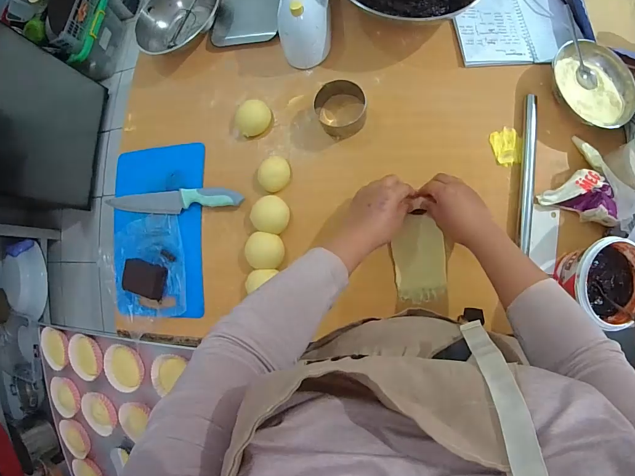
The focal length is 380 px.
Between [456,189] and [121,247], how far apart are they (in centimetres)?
59.6

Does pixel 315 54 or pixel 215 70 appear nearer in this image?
pixel 315 54

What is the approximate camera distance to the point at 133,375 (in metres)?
0.638

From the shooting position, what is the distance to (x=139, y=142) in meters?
0.660

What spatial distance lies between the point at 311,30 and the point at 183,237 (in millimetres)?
393

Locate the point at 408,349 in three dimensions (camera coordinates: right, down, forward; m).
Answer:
(0.090, 0.115, 0.368)

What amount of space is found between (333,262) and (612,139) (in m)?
0.543

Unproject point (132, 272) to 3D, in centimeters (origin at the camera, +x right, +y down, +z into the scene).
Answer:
(-32.4, 5.6, 59.7)

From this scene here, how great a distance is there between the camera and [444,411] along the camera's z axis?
8.34 inches

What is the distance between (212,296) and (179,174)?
0.708 ft

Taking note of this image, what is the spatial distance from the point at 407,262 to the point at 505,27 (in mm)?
469

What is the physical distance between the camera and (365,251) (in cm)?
49.3

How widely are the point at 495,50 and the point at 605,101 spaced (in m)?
0.220

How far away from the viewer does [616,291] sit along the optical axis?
0.430 meters

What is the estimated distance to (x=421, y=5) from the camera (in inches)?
21.75

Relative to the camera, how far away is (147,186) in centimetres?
65.0

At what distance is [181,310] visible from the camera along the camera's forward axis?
0.602 metres

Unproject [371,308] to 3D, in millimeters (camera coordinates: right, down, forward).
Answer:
(82, 109, 575)

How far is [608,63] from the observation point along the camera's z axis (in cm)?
47.1
